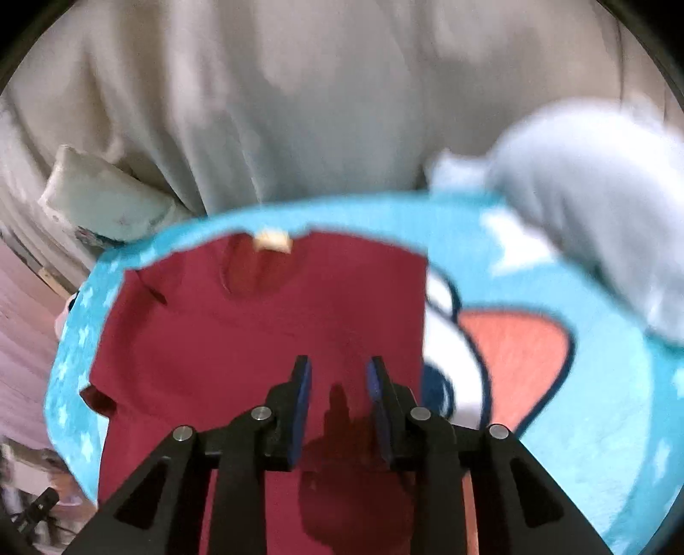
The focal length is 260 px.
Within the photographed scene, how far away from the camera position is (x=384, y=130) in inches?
11.20

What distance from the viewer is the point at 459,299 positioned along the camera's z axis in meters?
0.202

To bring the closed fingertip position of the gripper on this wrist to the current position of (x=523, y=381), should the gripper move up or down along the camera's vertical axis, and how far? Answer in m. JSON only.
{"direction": "down", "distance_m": 0.028}

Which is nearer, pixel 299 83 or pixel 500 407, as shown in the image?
pixel 500 407

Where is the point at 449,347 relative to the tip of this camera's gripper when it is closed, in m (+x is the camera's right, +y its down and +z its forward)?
(0.083, 0.004, 0.054)

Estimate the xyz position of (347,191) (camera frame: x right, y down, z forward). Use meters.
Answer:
(0.015, -0.158, 0.383)

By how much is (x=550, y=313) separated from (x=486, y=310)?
6.3cm

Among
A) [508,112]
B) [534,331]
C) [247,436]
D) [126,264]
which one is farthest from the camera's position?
[126,264]

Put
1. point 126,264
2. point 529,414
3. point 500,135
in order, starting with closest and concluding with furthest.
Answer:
point 529,414, point 500,135, point 126,264

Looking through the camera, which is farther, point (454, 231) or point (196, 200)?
point (196, 200)

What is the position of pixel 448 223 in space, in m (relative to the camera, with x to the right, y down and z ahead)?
(0.115, -0.074, 0.249)

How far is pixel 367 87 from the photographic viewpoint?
0.231 meters

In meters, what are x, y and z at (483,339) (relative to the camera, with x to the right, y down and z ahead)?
(0.113, 0.035, 0.179)

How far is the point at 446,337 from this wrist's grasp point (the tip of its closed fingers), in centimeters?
10.1

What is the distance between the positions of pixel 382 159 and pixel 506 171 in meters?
0.174

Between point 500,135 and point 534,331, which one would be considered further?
point 500,135

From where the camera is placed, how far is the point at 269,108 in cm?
26.8

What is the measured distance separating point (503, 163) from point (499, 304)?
0.504ft

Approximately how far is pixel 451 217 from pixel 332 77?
21.1 cm

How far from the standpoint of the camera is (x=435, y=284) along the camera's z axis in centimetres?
21.5

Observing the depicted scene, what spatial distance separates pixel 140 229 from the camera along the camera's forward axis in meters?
0.416

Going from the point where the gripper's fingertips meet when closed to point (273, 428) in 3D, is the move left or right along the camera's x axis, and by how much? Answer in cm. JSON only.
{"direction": "left", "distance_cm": 2.2}

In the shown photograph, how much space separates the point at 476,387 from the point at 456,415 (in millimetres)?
26

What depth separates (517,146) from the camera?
186mm

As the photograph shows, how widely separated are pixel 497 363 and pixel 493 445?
5.01 inches

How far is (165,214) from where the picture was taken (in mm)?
423

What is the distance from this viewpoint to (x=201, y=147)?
1.070 feet
